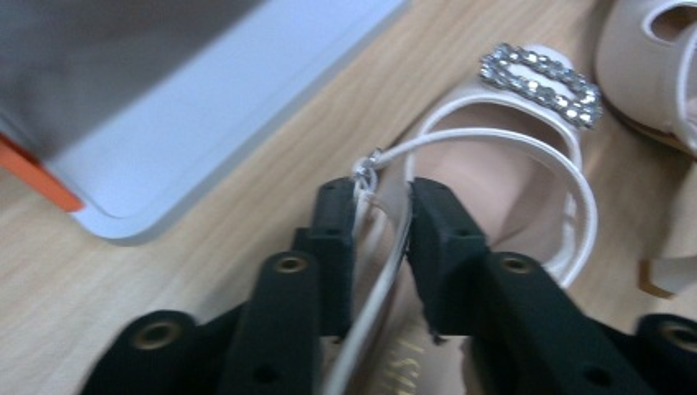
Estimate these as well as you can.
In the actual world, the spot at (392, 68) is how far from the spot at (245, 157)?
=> 103 millimeters
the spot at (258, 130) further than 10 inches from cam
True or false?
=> false
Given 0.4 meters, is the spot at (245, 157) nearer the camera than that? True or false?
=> true
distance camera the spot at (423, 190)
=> 105 millimeters
